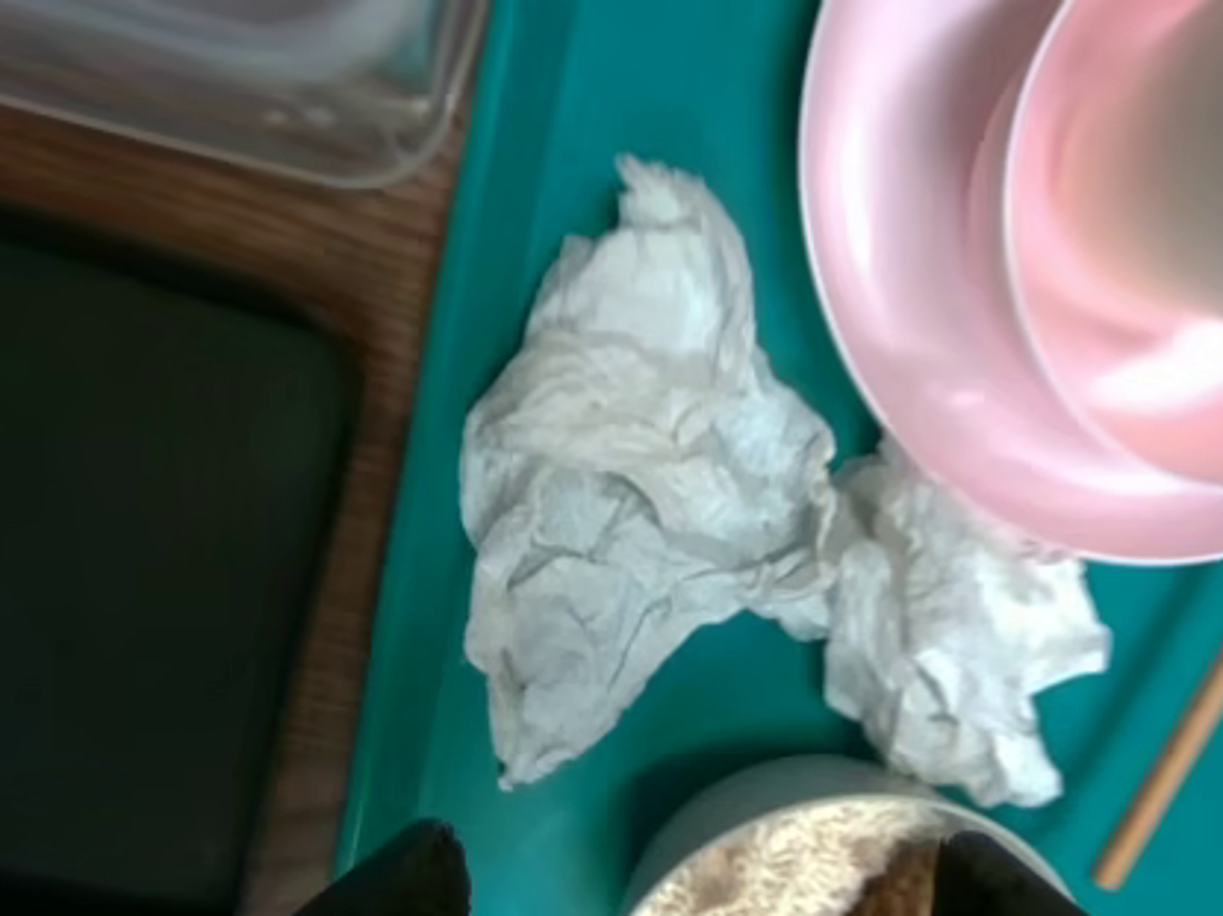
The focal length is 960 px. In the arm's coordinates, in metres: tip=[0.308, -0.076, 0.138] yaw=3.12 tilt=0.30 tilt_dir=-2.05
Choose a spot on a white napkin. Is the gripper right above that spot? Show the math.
White napkin: at (652, 505)
Where the gripper would land: (621, 571)
Gap right in the image ≈ 0.007 m
Gap up in the image ≈ 0.016 m
Image right, in the arm's axes = (cos(yaw), sin(yaw)) = (cos(3.12), sin(3.12)) = (-1.000, 0.022)
Image up, in the arm's axes = (-sin(yaw), cos(yaw)) = (-0.022, -1.000)
Move = gap right × image right + gap up × image up = 0.007 × (-1.000, 0.022) + 0.016 × (-0.022, -1.000) = (-0.007, -0.016) m
Target = tip + move = (0.308, -0.076) + (-0.007, -0.016) = (0.301, -0.092) m
Distance to move = √((-0.007)² + (-0.016)²) = 0.017 m
Lined up (within 0.02 m)? 0.017 < 0.02, so yes
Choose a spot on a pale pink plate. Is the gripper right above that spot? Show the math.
Pale pink plate: at (909, 72)
Where the gripper would land: (621, 571)
Gap right in the image ≈ 0.064 m
Gap up in the image ≈ 0.112 m
Image right, in the arm's axes = (cos(yaw), sin(yaw)) = (cos(3.12), sin(3.12)) = (-1.000, 0.022)
Image up, in the arm's axes = (-sin(yaw), cos(yaw)) = (-0.022, -1.000)
Move = gap right × image right + gap up × image up = 0.064 × (-1.000, 0.022) + 0.112 × (-0.022, -1.000) = (-0.066, -0.111) m
Target = tip + move = (0.308, -0.076) + (-0.066, -0.111) = (0.242, -0.187) m
Distance to move = √((-0.066)² + (-0.111)²) = 0.129 m
Lined up (within 0.02 m)? 0.129 ≥ 0.02, so no
